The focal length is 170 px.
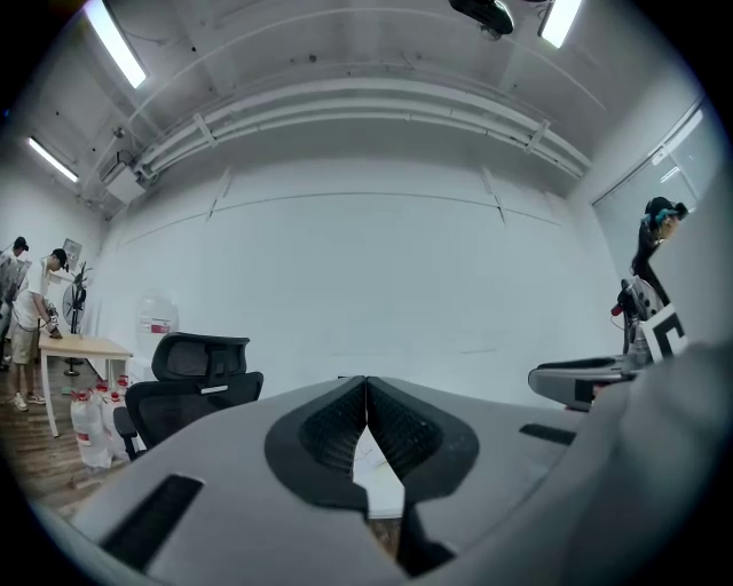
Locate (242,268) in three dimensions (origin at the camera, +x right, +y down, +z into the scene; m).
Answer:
(-0.862, -0.176, 1.060)

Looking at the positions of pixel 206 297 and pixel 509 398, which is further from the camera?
pixel 206 297

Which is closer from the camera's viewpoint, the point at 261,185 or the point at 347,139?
the point at 261,185

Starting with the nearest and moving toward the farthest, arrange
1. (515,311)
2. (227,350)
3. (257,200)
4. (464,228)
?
(227,350) < (515,311) < (464,228) < (257,200)

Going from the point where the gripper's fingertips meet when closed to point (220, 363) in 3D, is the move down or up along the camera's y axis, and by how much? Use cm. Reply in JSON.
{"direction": "down", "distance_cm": 16.0}

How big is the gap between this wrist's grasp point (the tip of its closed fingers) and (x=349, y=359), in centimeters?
84.9

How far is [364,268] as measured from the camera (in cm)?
103.3

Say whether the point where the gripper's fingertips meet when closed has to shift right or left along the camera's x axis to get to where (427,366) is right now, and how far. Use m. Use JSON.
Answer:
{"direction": "right", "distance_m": 0.333}

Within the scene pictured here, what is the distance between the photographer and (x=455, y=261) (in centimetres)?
103.6

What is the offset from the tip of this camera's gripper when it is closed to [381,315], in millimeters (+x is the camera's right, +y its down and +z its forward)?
(84, 69, 848)

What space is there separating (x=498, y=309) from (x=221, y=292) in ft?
6.153

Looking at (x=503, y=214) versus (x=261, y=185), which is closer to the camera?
(x=503, y=214)

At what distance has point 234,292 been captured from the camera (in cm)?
101.6

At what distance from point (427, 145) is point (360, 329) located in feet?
6.091

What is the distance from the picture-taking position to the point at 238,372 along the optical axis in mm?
534

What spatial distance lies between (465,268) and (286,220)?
1.279 meters

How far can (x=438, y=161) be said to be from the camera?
1302mm

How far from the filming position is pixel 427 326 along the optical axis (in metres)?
0.936

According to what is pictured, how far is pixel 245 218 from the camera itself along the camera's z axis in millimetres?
1172

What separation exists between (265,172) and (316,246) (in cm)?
108.6

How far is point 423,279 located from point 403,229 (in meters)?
0.369

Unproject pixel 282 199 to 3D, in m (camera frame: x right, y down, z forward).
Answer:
(-0.658, -0.745, 1.199)

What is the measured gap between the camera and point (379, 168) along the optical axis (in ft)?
4.155

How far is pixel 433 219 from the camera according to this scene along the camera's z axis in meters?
1.122

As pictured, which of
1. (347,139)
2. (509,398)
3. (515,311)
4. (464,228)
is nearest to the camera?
(509,398)

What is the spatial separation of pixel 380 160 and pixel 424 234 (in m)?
0.836

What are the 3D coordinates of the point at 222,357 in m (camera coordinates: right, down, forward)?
(-0.433, 0.196, 0.421)
